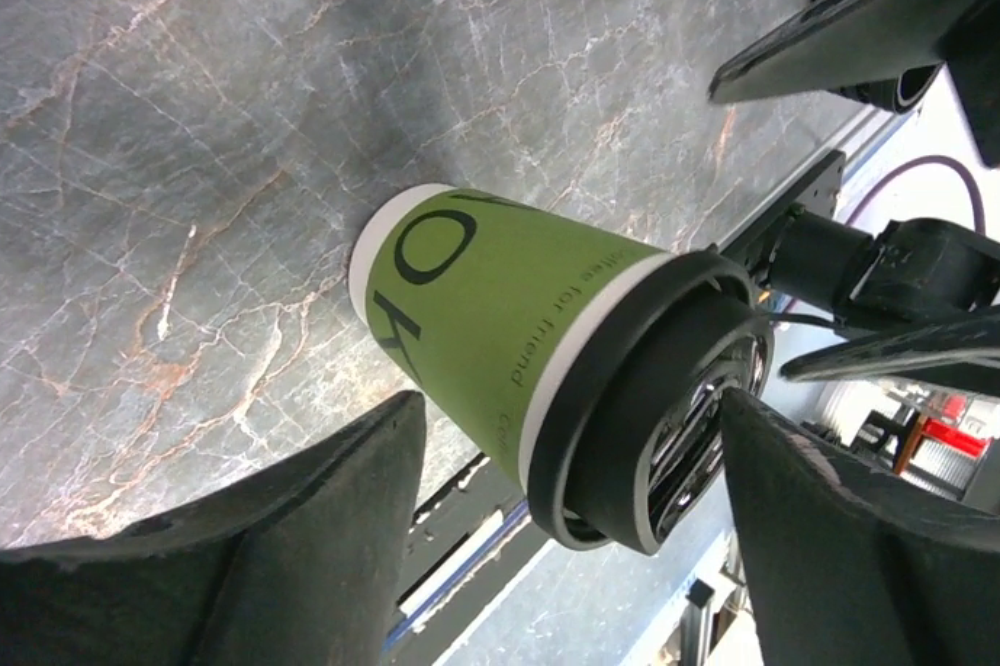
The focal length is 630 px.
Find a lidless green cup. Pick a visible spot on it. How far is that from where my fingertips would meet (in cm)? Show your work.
Where the fingertips would meet: at (569, 398), depth ≈ 14.9 cm
Lidless green cup: at (539, 318), depth ≈ 15.3 cm
Ahead = object depth − fingertip depth = 15.3 − 14.9 = 0.4 cm
Right of the fingertips ≈ -0.7 cm
Down from the fingertips ≈ -1.9 cm
Total distance = √(ahead² + right² + down²) = √(0.4² + (-0.7)² + (-1.9)²) = 2.1 cm
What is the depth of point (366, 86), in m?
0.186
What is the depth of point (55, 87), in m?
0.134
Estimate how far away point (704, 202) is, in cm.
37.7
